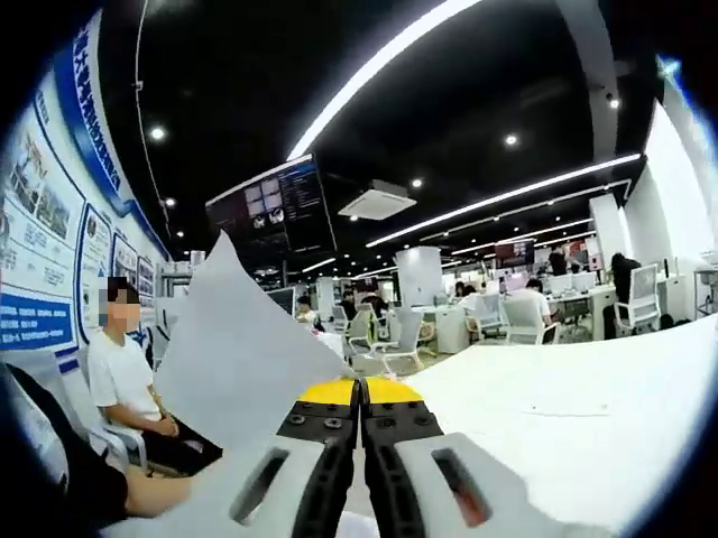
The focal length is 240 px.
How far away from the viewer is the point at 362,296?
5049 mm

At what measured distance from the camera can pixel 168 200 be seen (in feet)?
9.002

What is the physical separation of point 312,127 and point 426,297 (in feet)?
14.132

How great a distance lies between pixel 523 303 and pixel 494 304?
4.698 ft

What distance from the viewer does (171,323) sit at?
3.256 metres

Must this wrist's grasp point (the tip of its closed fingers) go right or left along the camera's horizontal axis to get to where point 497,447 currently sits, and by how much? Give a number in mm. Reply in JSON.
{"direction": "right", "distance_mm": 257}

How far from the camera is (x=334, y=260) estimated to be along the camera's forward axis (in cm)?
573.6

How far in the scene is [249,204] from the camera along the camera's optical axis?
2.771 ft

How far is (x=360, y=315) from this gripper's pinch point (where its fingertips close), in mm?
3250

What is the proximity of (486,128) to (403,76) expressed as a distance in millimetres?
1292

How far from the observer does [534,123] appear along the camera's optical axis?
1.890 meters

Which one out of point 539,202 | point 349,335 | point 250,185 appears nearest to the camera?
point 250,185

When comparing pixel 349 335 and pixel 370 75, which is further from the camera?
pixel 349 335

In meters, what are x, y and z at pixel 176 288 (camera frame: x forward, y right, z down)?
(4.522, -4.480, 0.411)

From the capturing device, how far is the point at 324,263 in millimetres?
5804

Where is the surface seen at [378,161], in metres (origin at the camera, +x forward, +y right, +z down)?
(2.962, 0.265, -1.499)

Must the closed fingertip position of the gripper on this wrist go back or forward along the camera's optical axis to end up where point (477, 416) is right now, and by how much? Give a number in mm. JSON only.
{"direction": "forward", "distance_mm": 318}

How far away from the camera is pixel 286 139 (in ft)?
7.640

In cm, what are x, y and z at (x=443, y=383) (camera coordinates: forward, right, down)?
(71.2, 29.2, 38.7)

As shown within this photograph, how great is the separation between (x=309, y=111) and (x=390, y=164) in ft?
4.672

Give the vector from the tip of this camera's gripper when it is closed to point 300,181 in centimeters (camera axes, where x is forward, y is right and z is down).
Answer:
(64.1, -21.8, -37.5)

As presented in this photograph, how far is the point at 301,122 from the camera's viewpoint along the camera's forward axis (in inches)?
82.92

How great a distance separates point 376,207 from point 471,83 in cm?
237.9

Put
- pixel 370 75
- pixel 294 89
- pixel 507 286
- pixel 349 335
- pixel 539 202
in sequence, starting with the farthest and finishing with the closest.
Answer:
pixel 539 202 > pixel 349 335 > pixel 507 286 > pixel 294 89 > pixel 370 75

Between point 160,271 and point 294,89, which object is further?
point 160,271

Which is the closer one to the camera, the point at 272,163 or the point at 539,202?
the point at 272,163

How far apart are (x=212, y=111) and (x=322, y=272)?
452.9 cm
